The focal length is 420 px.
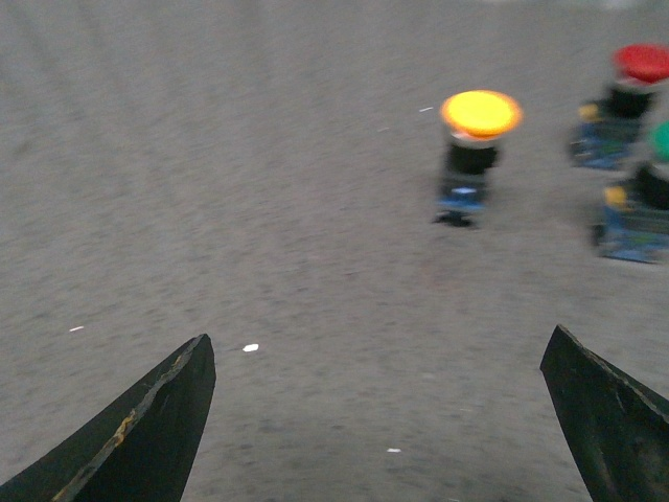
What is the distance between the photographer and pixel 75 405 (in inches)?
8.10

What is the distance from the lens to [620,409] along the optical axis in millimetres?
76

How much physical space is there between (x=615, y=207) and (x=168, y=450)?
262mm

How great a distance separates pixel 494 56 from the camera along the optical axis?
446mm

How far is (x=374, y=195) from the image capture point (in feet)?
0.994

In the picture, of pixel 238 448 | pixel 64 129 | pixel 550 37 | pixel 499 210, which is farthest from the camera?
pixel 550 37

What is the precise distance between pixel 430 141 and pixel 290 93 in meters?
0.158

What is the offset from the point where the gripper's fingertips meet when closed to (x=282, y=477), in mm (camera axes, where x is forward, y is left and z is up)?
(78, 33, -77)

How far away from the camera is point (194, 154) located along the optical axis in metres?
0.353

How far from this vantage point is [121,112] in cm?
40.9

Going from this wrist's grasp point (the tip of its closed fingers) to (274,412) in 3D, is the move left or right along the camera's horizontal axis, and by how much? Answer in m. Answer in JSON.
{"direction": "left", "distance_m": 0.039}

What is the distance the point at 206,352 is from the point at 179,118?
1.178ft

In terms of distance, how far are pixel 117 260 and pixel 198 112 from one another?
0.193 m

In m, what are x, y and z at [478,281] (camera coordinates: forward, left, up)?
(0.245, -0.085, -0.015)

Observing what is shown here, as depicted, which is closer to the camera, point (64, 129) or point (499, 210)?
point (499, 210)

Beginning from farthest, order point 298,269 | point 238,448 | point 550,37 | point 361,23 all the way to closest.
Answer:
1. point 361,23
2. point 550,37
3. point 298,269
4. point 238,448

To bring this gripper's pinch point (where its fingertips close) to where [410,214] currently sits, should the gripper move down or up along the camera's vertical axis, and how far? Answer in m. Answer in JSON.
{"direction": "up", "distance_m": 0.047}

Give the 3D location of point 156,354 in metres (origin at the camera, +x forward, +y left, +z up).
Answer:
(0.224, 0.096, -0.052)

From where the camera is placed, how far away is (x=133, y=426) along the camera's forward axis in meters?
0.069

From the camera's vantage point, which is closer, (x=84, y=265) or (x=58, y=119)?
(x=84, y=265)

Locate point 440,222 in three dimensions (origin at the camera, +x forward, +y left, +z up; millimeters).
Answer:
(280, -71, 23)

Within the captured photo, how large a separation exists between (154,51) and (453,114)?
42.8 centimetres

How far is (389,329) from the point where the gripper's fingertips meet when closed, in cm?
12.8

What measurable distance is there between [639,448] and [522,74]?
42.7 cm

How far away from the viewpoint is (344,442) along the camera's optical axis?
0.188 m

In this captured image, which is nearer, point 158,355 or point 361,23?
point 158,355

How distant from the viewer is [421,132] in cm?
35.5
